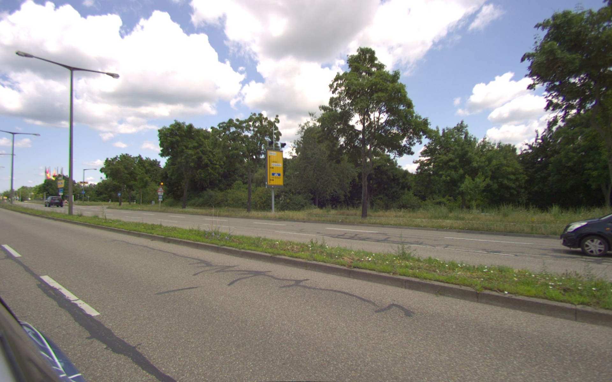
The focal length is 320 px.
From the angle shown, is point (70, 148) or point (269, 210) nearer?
point (70, 148)

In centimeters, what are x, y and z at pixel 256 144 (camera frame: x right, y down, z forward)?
(-394, -384, 2778)

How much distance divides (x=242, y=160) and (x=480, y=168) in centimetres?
2355

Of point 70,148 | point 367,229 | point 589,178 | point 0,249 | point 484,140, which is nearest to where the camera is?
point 0,249

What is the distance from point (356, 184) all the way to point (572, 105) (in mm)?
28300

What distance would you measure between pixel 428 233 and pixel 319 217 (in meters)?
10.2

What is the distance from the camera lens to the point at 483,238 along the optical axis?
1342 cm

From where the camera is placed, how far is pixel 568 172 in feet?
103

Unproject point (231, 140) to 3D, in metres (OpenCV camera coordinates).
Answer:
(-6.06, -4.18, 27.60)

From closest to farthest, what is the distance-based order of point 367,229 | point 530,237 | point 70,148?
1. point 530,237
2. point 367,229
3. point 70,148

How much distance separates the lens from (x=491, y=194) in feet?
115

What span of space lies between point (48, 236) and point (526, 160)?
44.0 meters

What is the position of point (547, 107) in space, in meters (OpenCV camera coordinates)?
(10.14, -3.32, 13.08)

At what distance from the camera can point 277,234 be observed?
552 inches

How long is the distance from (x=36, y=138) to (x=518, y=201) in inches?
2431

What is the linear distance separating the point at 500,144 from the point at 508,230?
2342 centimetres

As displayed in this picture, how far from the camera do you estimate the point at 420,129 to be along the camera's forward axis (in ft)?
62.1

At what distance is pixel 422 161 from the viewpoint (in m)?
38.2

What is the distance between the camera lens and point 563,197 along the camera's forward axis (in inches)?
1351

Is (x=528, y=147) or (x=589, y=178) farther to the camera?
(x=528, y=147)

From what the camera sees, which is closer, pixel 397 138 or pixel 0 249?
pixel 0 249

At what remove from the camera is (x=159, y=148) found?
3808 cm

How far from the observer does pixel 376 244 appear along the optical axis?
10.4 metres
